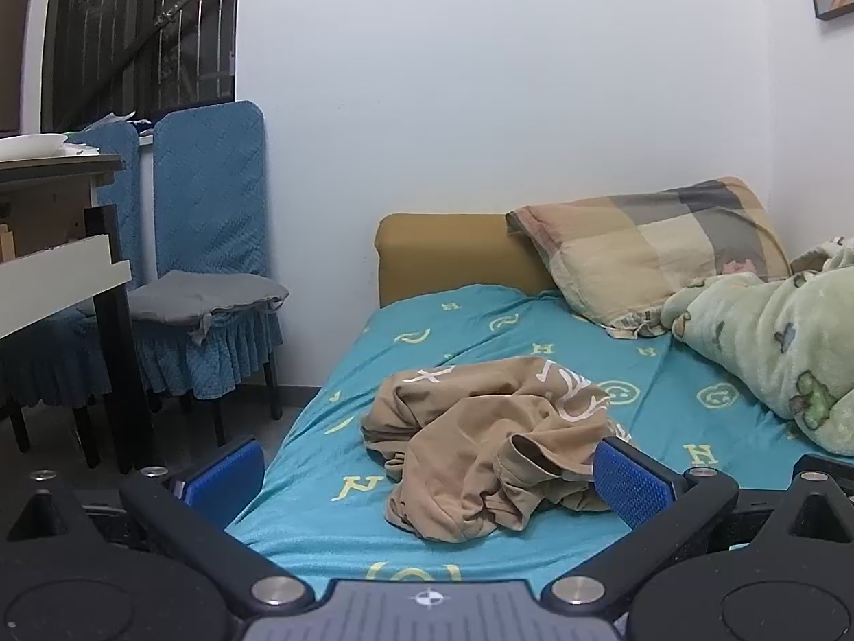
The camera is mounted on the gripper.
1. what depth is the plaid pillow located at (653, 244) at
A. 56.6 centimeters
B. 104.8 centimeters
B. 104.8 centimeters
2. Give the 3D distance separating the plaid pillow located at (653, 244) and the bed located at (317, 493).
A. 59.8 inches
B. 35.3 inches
B. 35.3 inches
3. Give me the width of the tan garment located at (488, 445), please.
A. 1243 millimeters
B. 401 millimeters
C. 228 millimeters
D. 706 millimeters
C. 228 millimeters
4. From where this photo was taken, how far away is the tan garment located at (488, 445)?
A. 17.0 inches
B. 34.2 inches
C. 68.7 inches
A. 17.0 inches
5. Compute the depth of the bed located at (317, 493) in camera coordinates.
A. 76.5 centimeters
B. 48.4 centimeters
B. 48.4 centimeters
